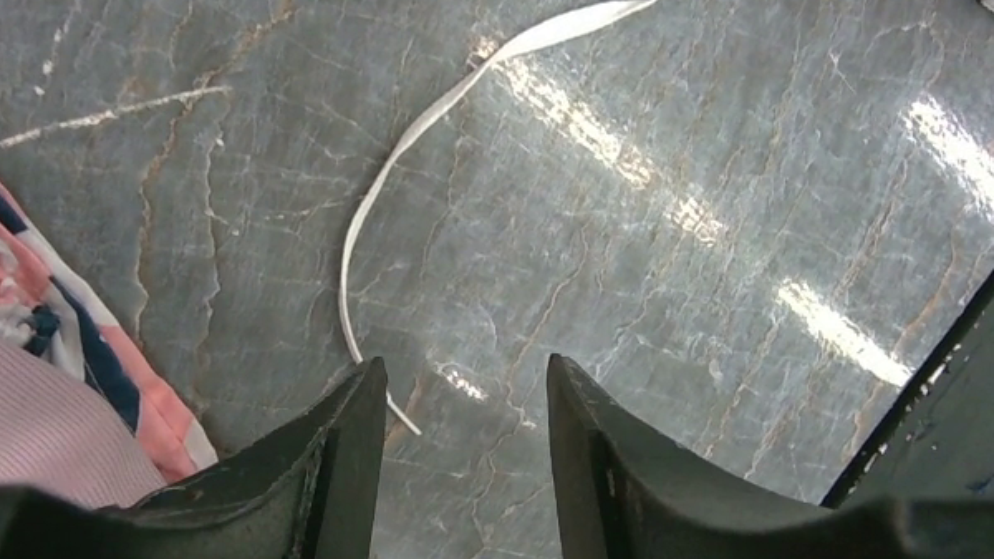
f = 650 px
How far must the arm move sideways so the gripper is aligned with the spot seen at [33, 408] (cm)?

11.9 cm left.

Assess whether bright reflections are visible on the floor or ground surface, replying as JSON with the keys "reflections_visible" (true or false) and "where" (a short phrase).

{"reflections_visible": true, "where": "in streaks from the upper middle to the right side"}

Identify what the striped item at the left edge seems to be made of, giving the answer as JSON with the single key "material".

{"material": "fabric"}

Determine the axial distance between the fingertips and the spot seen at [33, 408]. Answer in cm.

0.7 cm.

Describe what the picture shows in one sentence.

Two dark gripper fingers reach in from the bottom over a grey, veined, stone-like surface where a thin, curved white strip lies, with patterned pink, white and navy fabric at the left and a dark green surface at the lower right.

